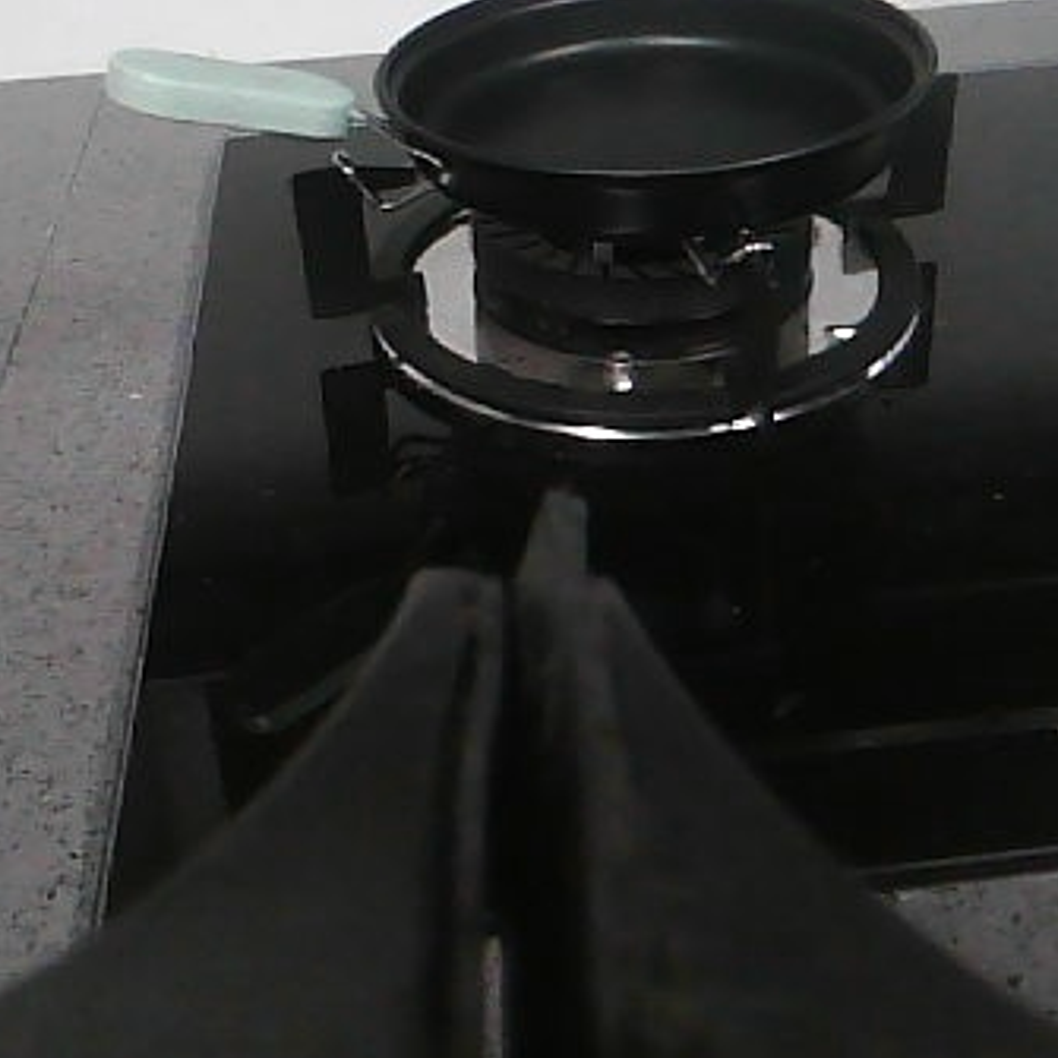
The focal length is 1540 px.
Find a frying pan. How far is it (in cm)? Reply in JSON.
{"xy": [630, 102], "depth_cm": 51.5}
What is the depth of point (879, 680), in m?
0.35
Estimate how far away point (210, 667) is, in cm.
37.1
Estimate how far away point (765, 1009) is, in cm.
6.4
